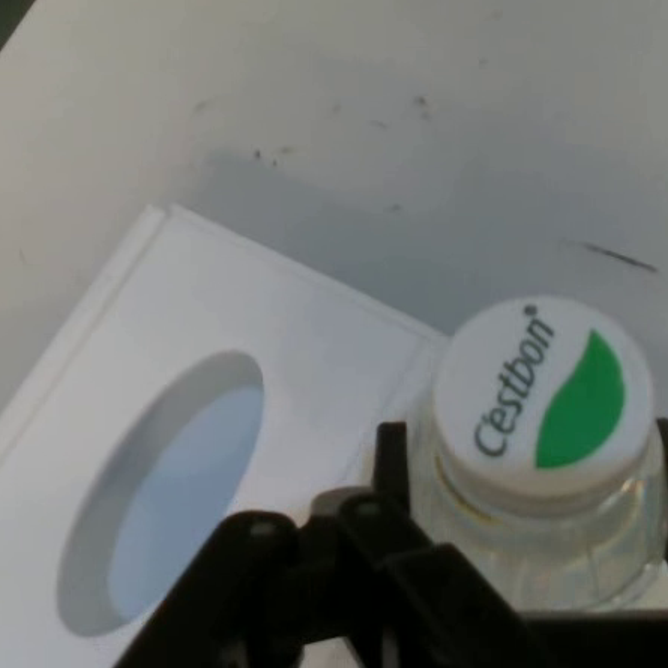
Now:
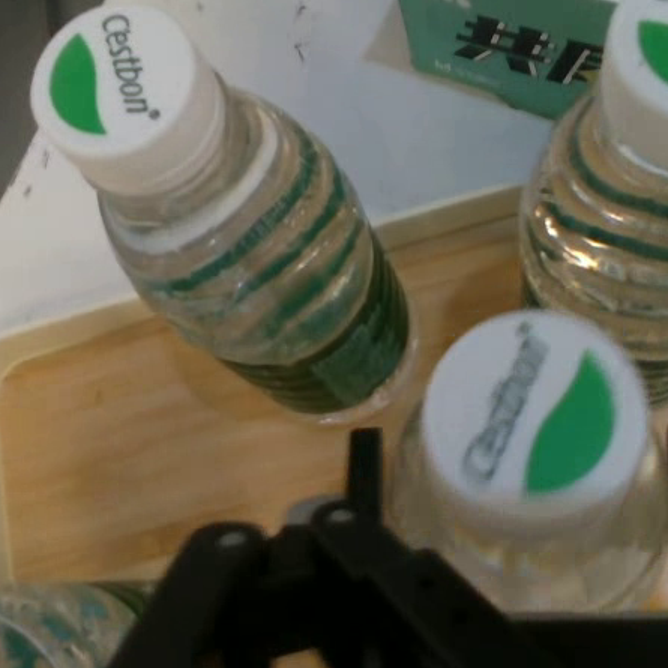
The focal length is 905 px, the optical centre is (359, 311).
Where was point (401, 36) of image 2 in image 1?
out of view
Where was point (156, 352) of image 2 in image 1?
out of view
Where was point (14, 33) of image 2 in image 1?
out of view
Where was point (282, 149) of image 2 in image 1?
out of view
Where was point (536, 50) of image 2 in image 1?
out of view
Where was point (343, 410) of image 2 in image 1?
out of view
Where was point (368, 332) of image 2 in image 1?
out of view
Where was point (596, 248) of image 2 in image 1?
out of view
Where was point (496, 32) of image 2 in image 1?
out of view
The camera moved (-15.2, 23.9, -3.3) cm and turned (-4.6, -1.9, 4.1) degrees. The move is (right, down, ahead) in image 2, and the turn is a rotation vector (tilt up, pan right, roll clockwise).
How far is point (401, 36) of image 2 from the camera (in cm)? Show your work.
Same point in image 1: out of view, so can't triangulate
Depth ≈ 37.6 cm
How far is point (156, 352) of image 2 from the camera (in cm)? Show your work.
Same point in image 1: out of view, so can't triangulate
Depth ≈ 35.7 cm
